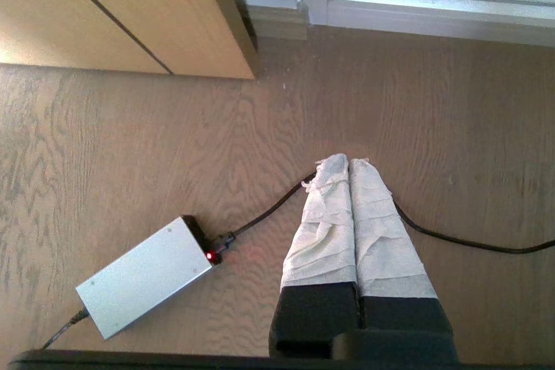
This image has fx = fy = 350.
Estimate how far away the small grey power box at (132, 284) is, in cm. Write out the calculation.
Real size ≈ 22.0 cm
Endpoints: (90, 313), (203, 237)
Size in pixels = √((203 − 90)² + (313 − 237)²) = 136 px
Depth = focal length × real size ÷ size in pixels = 350 × 22.0 ÷ 136 = 56.6 cm
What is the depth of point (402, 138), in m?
0.628
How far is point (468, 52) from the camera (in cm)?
64.2
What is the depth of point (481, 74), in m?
0.637
